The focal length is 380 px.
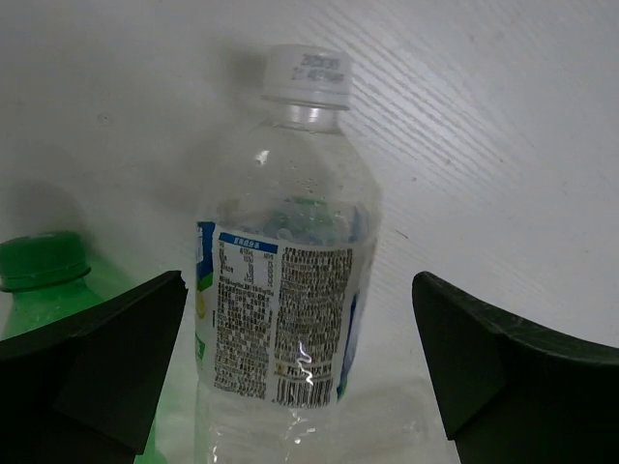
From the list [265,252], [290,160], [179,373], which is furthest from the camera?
[179,373]

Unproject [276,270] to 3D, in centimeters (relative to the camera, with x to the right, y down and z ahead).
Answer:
(-1.2, 1.1, 12.8)

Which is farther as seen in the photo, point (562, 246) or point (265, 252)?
point (562, 246)

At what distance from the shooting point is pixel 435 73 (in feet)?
0.58

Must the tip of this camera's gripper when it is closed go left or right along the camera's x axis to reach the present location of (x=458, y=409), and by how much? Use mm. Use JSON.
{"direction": "right", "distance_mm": 47}

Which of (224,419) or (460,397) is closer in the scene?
(460,397)

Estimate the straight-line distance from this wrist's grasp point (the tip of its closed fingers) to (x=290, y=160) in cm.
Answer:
6.1

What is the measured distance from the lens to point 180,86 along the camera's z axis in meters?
0.16

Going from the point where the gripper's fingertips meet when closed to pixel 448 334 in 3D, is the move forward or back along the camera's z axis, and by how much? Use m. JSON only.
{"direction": "back", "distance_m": 0.038}

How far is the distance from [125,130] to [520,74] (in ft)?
0.62

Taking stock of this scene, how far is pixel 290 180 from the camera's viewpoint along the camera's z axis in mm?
184

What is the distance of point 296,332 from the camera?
13.8cm

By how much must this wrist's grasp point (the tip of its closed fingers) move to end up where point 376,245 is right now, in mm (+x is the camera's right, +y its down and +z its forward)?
(41, -12, 56)

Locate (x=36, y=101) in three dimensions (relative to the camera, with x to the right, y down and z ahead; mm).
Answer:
(-112, -56, 152)

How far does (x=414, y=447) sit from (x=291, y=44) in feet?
0.90

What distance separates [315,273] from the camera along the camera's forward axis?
0.13m

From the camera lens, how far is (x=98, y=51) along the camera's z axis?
0.492ft

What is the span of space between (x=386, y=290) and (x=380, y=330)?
0.03 m

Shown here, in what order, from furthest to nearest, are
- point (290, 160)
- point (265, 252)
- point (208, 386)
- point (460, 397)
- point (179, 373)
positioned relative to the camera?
point (179, 373), point (290, 160), point (208, 386), point (265, 252), point (460, 397)

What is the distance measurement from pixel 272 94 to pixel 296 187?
0.145 feet

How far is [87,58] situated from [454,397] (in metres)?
0.18

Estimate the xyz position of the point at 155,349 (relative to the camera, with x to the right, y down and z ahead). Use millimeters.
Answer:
(-51, 36, 122)

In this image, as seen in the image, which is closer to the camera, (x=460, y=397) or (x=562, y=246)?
(x=460, y=397)

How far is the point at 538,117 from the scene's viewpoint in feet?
0.64

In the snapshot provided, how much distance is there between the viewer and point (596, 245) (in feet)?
0.77

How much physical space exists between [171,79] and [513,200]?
18.6 cm

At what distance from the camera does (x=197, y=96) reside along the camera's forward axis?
16.3cm
